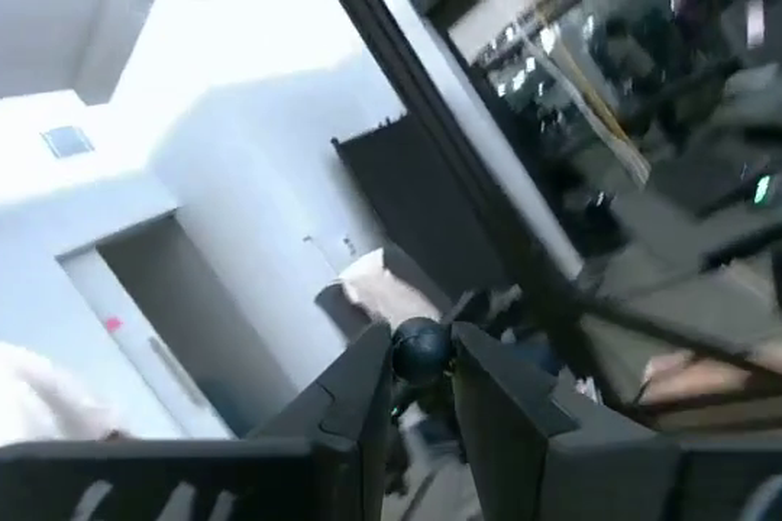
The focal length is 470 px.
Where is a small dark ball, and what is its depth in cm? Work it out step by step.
Location: (420, 337)
Edges: (422, 319), (422, 385)
Size in the image = 385 - 319 = 66 px
Physical size ~ 1.4 cm
Depth = focal length * physical size / size in the image = 470 * 1.4 / 66 = 10.0 cm
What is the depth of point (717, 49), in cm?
248.9
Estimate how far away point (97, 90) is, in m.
3.197
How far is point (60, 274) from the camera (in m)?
2.729
